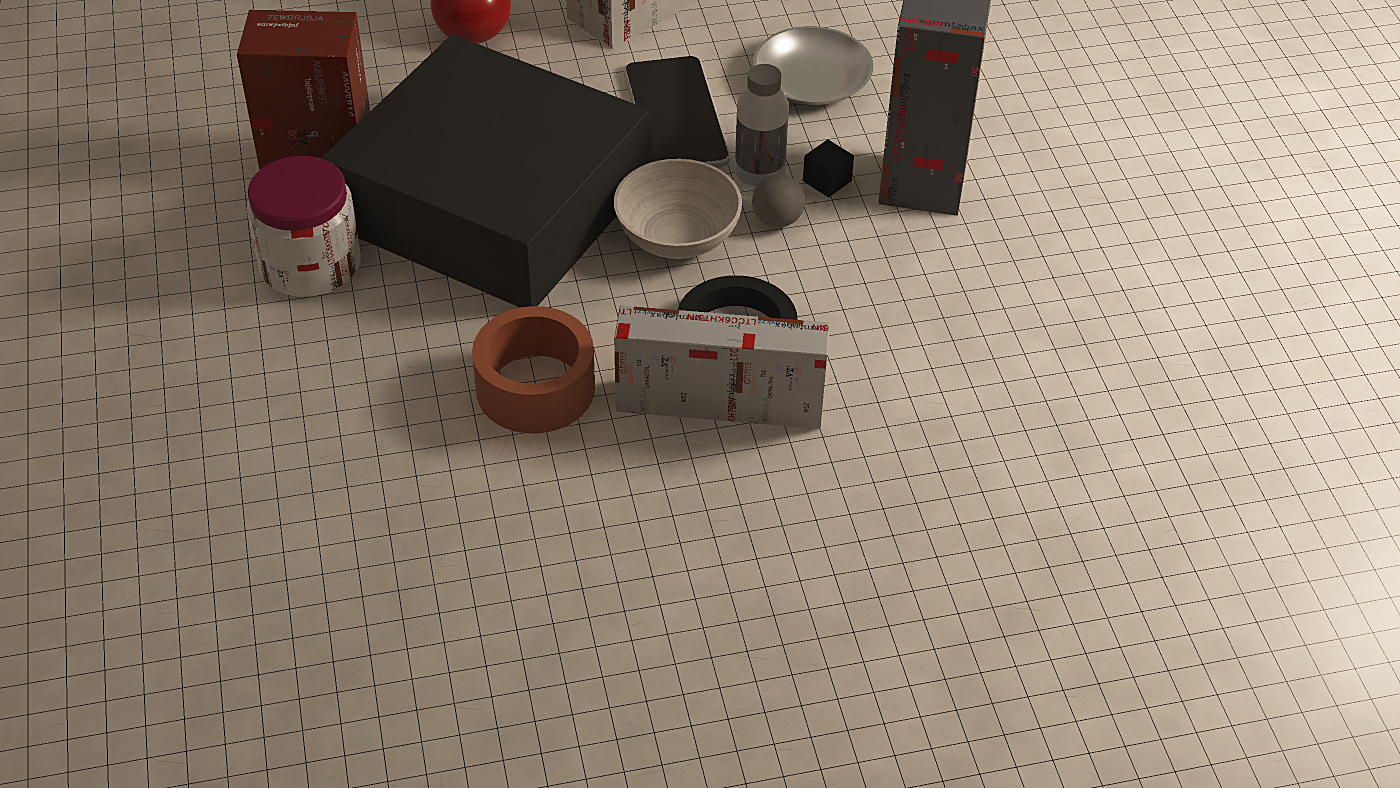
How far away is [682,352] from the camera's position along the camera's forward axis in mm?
1605

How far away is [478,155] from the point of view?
1.756 m

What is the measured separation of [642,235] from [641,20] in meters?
0.339

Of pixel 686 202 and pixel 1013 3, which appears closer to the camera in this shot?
pixel 686 202

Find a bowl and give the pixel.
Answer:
[677, 207]

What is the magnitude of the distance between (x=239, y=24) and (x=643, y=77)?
1.366ft

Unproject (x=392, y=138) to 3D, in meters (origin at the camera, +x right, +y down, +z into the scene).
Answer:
(-0.272, -0.226, 1.770)

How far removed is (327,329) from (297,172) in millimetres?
137

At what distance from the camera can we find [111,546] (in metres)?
1.565

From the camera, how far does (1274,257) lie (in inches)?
70.98

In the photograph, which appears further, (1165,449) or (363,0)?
(363,0)

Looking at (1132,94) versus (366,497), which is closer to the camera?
(366,497)

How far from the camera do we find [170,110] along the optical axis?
1916 mm

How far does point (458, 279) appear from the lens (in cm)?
176.4

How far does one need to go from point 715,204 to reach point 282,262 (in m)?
0.391

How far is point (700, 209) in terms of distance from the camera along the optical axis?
5.983ft

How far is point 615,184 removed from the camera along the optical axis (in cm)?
179.6

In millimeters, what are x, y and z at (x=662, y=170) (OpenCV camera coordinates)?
(-34, -203, 1820)
